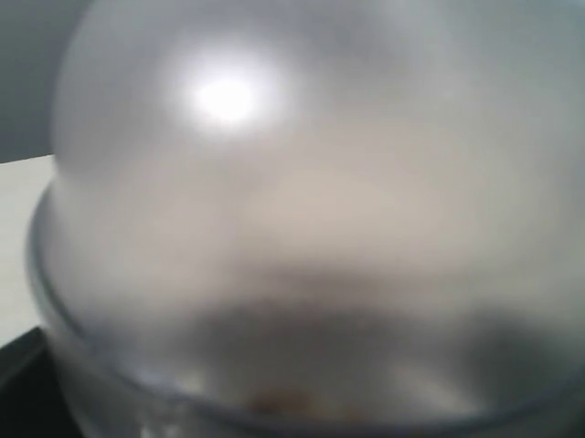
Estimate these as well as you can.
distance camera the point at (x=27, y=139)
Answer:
70.1 cm
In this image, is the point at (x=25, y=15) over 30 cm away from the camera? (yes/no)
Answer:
yes
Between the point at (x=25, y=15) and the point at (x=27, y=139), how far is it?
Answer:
18.3 cm
